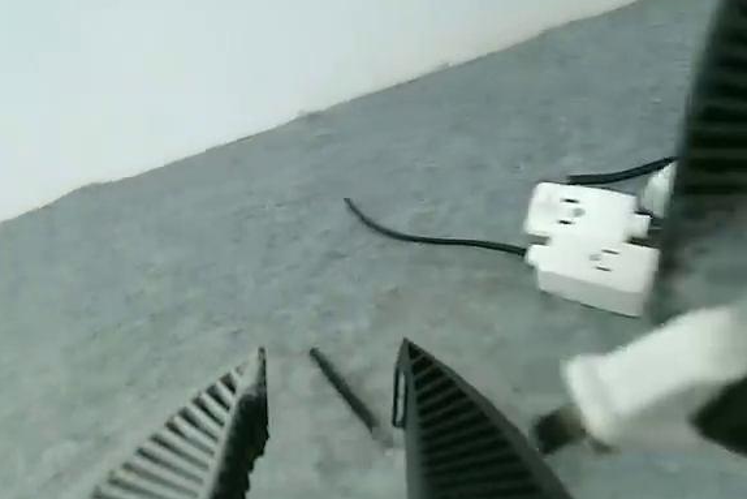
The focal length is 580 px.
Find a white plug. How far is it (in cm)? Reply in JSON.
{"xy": [588, 272], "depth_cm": 27.2}
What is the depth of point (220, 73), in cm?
43.2
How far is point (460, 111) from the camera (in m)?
0.424
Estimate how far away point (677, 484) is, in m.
0.215
